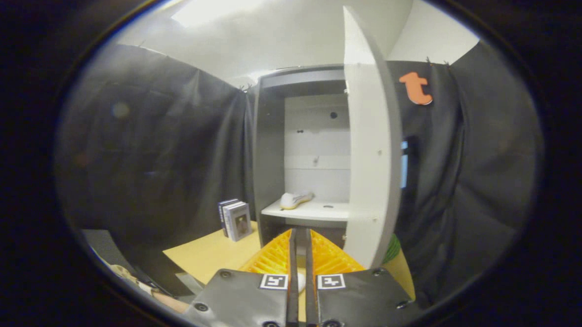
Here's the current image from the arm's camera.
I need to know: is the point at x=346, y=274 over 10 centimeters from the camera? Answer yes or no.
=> no
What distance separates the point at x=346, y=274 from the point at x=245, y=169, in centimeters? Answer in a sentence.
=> From the point at x=346, y=274 to the point at x=245, y=169 it is 117.0 centimeters.
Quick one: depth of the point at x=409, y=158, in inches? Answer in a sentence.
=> The distance from the camera to the point at x=409, y=158 is 27.5 inches.
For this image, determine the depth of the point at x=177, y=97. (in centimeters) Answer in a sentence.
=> The range from the camera to the point at x=177, y=97 is 67.9 centimeters.
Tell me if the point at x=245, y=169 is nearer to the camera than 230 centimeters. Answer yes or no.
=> yes
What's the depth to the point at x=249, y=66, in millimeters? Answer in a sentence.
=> From where the picture was taken, the point at x=249, y=66 is about 1411 millimeters away.
